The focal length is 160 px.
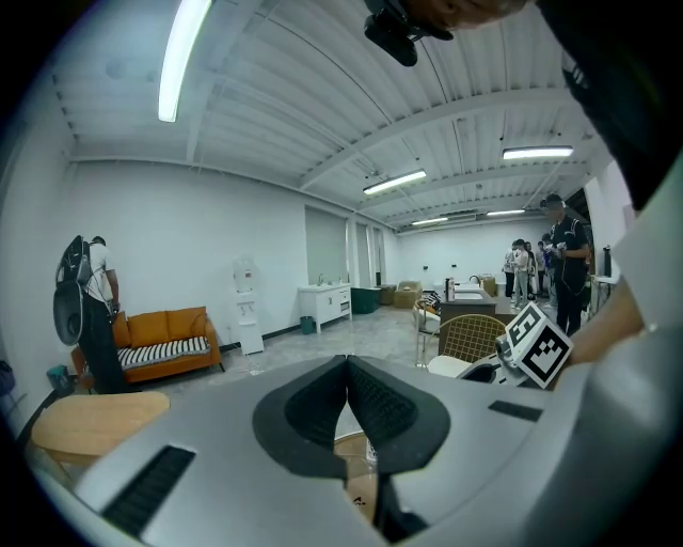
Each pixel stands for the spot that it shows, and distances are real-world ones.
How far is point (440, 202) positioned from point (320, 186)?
11.434 feet

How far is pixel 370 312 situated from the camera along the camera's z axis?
12.602 feet

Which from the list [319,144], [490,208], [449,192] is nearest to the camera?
[319,144]

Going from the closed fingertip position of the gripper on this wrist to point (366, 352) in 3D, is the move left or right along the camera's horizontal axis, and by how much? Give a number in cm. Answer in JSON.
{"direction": "right", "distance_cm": 25.3}

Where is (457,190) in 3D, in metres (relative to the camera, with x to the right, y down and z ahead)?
(2.797, -2.153, 3.378)

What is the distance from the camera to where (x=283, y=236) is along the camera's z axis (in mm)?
2836

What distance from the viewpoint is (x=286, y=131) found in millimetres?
1625

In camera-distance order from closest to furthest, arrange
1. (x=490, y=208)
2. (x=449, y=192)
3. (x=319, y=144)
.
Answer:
(x=319, y=144), (x=449, y=192), (x=490, y=208)

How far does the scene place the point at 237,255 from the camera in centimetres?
220.7

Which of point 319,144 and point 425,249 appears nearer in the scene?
point 319,144

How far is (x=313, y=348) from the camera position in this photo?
7.128 feet

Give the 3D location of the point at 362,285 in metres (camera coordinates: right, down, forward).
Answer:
(0.456, 0.305, 4.755)

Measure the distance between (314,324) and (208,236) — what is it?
7.382 ft

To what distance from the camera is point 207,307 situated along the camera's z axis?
184.4cm

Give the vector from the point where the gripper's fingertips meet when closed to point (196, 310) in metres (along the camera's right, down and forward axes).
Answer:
(-1.954, 0.400, 1.532)

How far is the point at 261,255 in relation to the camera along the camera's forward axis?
8.246 feet

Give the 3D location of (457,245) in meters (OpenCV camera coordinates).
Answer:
(3.889, -1.070, 5.038)

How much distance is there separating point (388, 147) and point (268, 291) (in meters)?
3.04

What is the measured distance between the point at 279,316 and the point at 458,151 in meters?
4.18

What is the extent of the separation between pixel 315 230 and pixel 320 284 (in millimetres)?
1204

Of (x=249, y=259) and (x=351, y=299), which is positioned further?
(x=351, y=299)

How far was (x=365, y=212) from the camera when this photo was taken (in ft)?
15.15

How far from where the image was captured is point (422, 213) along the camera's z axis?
15.282 feet

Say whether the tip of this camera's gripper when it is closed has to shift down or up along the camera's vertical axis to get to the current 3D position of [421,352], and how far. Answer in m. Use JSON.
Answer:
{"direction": "down", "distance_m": 0.927}

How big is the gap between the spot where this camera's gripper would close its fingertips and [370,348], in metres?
2.23

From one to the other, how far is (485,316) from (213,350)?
2.50 meters
